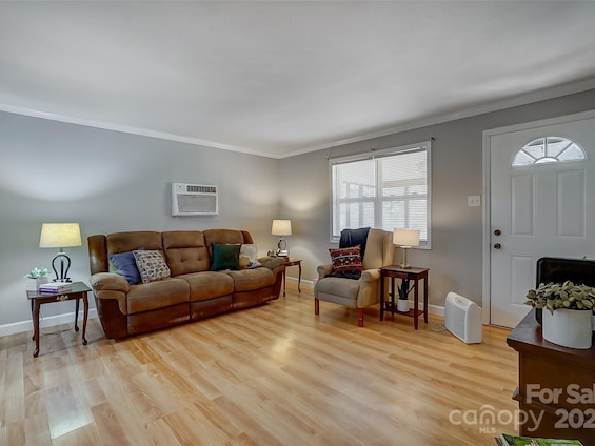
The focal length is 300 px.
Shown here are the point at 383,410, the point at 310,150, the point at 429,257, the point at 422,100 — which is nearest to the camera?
the point at 383,410

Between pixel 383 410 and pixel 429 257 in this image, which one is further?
pixel 429 257

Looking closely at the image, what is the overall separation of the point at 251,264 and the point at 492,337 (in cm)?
294

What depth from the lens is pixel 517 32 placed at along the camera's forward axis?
1954 mm

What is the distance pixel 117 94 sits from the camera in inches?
112

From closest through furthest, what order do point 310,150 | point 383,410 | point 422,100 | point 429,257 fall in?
point 383,410, point 422,100, point 429,257, point 310,150

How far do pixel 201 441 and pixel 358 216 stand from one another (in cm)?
348

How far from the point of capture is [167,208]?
4282mm

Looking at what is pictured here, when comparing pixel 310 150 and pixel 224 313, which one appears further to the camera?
pixel 310 150

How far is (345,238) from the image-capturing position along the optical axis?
4088 mm

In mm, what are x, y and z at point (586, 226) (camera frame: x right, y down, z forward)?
(2592, 34, 2676)

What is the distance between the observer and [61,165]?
343 centimetres

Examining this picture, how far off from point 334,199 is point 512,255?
2.45m

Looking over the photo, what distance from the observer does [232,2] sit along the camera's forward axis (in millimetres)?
1662

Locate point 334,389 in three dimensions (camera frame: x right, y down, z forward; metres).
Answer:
(0.26, 1.17, 2.09)

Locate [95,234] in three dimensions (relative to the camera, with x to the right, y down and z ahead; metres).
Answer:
(-2.47, 0.14, 3.66)

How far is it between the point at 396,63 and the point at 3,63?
3.02 meters

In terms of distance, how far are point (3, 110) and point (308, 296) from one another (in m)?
4.23

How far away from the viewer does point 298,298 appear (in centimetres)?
451

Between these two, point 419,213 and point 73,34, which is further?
point 419,213

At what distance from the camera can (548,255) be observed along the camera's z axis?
9.41ft

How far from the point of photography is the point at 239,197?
5084 millimetres

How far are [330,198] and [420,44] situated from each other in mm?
2875
